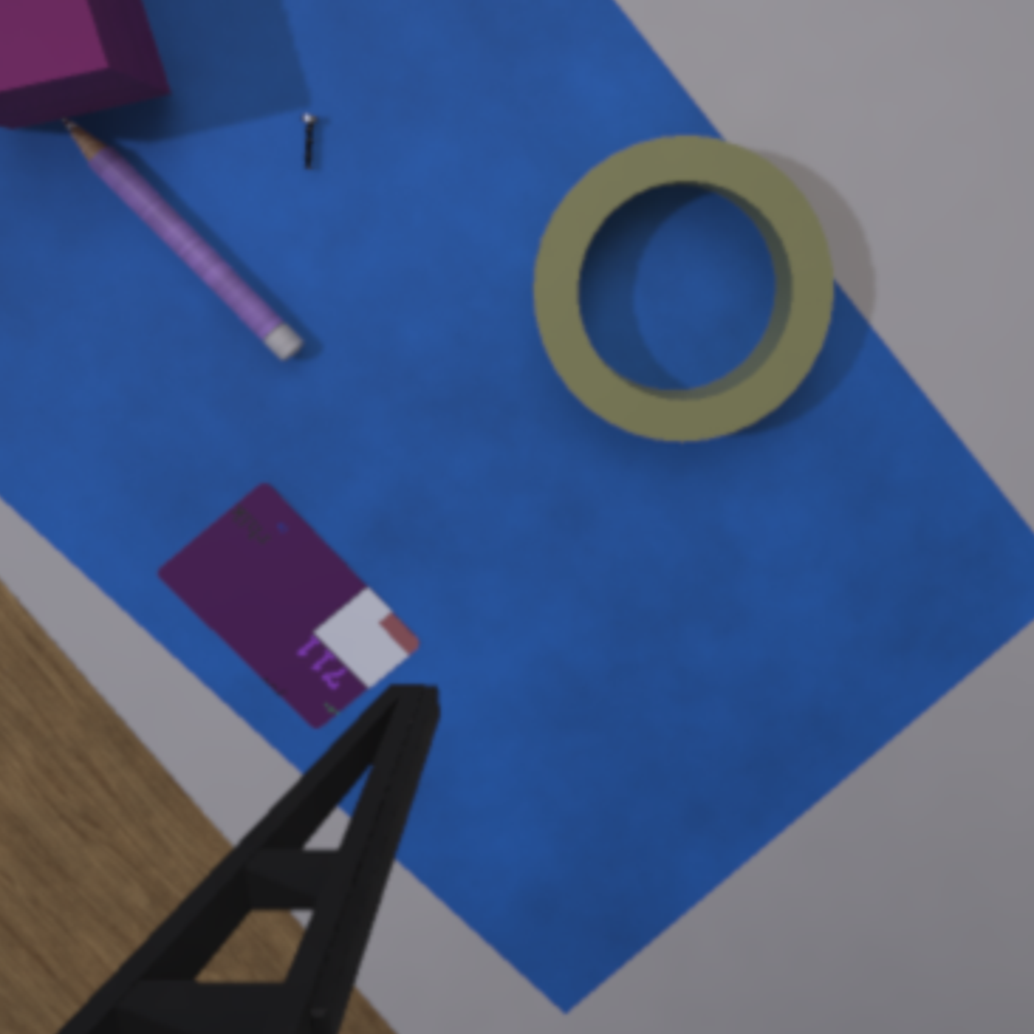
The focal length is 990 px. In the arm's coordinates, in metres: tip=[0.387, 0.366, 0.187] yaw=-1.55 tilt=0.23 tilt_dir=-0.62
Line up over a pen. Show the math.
Pen: pixel (187, 244)
Where the gripper would land: (588, 380)
Error right in the picture ≈ -0.135 m
Error up in the picture ≈ 0.048 m
Picture right, in the arm's axes = (cos(yaw), sin(yaw)) = (cos(-1.55), sin(-1.55)) = (0.021, -1.000)
Picture up, in the arm's axes = (-sin(yaw), cos(yaw)) = (1.000, 0.021)
Move = error right × picture right + error up × picture up = -0.135 × (0.021, -1.000) + 0.048 × (1.000, 0.021) = (0.045, 0.136) m
Target = tip + move = (0.387, 0.366) + (0.045, 0.136) = (0.432, 0.502) m
Length of the move = √(0.045² + 0.136²) = 0.143 m
Lined up already (within 0.02 m)? 0.143 ≥ 0.02, so no
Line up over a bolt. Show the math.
Bolt: pixel (309, 139)
Where the gripper would land: (588, 380)
Error right in the picture ≈ -0.093 m
Error up in the picture ≈ 0.083 m
Picture right, in the arm's axes = (cos(yaw), sin(yaw)) = (cos(-1.55), sin(-1.55)) = (0.021, -1.000)
Picture up, in the arm's axes = (-sin(yaw), cos(yaw)) = (1.000, 0.021)
Move = error right × picture right + error up × picture up = -0.093 × (0.021, -1.000) + 0.083 × (1.000, 0.021) = (0.081, 0.095) m
Target = tip + move = (0.387, 0.366) + (0.081, 0.095) = (0.468, 0.461) m
Length of the move = √(0.081² + 0.095²) = 0.125 m
Lined up already (within 0.02 m)? 0.125 ≥ 0.02, so no
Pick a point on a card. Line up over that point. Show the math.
Card: pixel (289, 605)
Where the gripper would land: (588, 380)
Error right in the picture ≈ -0.113 m
Error up in the picture ≈ -0.086 m
Picture right, in the arm's axes = (cos(yaw), sin(yaw)) = (cos(-1.55), sin(-1.55)) = (0.021, -1.000)
Picture up, in the arm's axes = (-sin(yaw), cos(yaw)) = (1.000, 0.021)
Move = error right × picture right + error up × picture up = -0.113 × (0.021, -1.000) + (-0.086) × (1.000, 0.021) = (-0.088, 0.111) m
Target = tip + move = (0.387, 0.366) + (-0.088, 0.111) = (0.299, 0.477) m
Length of the move = √((-0.088)² + 0.111²) = 0.142 m
Lined up already (within 0.02 m)? 0.142 ≥ 0.02, so no
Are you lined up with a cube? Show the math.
Cube: pixel (9, 1)
Where the gripper would land: (588, 380)
Error right in the picture ≈ -0.164 m
Error up in the picture ≈ 0.115 m
Picture right, in the arm's axes = (cos(yaw), sin(yaw)) = (cos(-1.55), sin(-1.55)) = (0.021, -1.000)
Picture up, in the arm's axes = (-sin(yaw), cos(yaw)) = (1.000, 0.021)
Move = error right × picture right + error up × picture up = -0.164 × (0.021, -1.000) + 0.115 × (1.000, 0.021) = (0.112, 0.166) m
Target = tip + move = (0.387, 0.366) + (0.112, 0.166) = (0.499, 0.532) m
Length of the move = √(0.112² + 0.166²) = 0.200 m
Lined up (within 0.02 m)? 0.200 ≥ 0.02, so no
